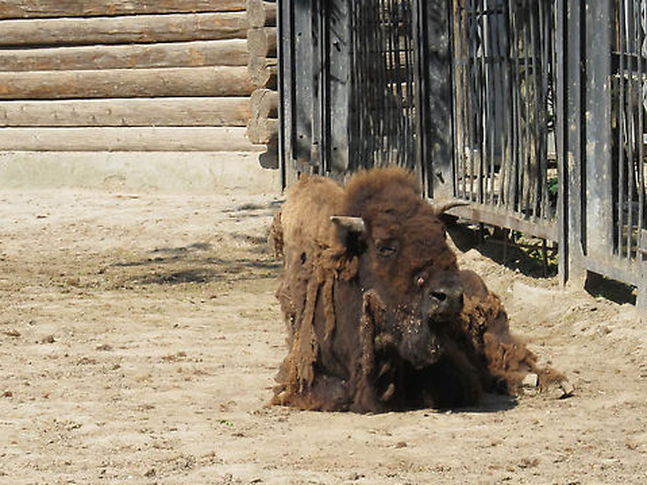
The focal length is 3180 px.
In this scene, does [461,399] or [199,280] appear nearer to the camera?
[461,399]

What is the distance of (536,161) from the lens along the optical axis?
18866mm

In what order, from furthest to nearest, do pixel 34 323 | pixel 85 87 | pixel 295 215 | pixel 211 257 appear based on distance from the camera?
pixel 85 87
pixel 211 257
pixel 34 323
pixel 295 215

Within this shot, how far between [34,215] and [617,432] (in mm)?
14430

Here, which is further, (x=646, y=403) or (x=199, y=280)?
(x=199, y=280)

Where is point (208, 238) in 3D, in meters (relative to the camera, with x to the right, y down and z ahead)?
(-0.87, -0.03, 24.23)

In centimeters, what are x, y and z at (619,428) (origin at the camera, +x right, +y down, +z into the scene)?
(123, 78, 1327)

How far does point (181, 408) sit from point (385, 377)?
0.94m

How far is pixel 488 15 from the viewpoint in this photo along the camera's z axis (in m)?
19.8

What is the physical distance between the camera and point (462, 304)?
1368cm

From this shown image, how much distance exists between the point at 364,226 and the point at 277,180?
49.4 feet

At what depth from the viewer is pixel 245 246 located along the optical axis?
77.5ft

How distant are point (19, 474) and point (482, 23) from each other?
27.8 feet

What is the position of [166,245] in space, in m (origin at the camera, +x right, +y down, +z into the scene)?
(-1.17, 0.02, 23.71)

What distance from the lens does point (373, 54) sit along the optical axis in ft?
76.6

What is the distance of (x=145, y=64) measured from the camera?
101ft

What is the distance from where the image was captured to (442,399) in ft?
47.1

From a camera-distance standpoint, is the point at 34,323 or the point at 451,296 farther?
the point at 34,323

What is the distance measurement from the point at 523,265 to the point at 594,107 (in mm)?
3007

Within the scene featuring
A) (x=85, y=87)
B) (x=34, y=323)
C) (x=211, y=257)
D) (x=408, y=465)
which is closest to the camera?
(x=408, y=465)

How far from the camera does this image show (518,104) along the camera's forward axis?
19.2 metres

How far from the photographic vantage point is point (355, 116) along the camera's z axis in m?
24.1

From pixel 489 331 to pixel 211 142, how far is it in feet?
50.5
